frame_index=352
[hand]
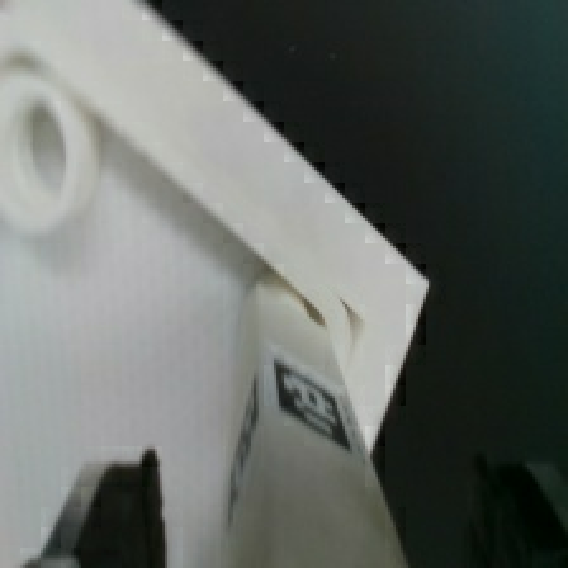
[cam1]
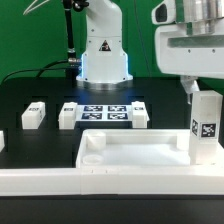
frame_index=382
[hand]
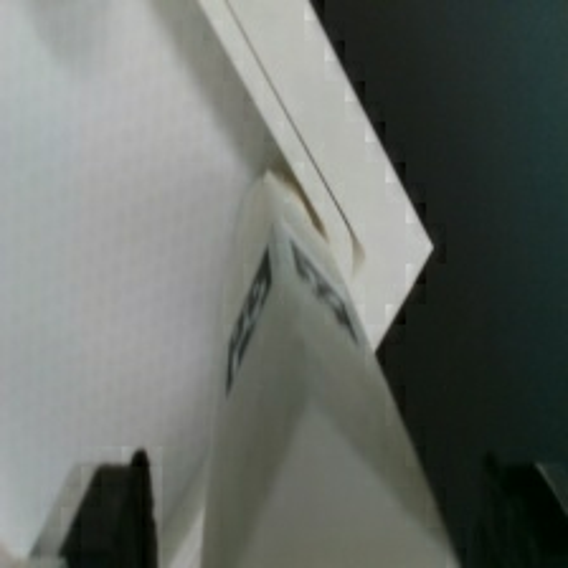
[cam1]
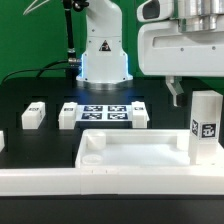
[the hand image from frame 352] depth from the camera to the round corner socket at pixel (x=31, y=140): 16.4 cm
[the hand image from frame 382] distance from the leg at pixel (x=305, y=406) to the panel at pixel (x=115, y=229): 14.5 cm
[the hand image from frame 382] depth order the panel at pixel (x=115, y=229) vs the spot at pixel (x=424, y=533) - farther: the panel at pixel (x=115, y=229)
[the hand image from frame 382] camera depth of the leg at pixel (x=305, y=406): 5.5 cm
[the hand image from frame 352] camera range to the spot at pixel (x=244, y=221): 15.3 cm
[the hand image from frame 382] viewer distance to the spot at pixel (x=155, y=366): 18.8 cm
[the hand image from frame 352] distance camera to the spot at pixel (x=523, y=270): 19.7 cm
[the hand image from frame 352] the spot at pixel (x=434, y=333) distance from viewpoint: 19.7 cm
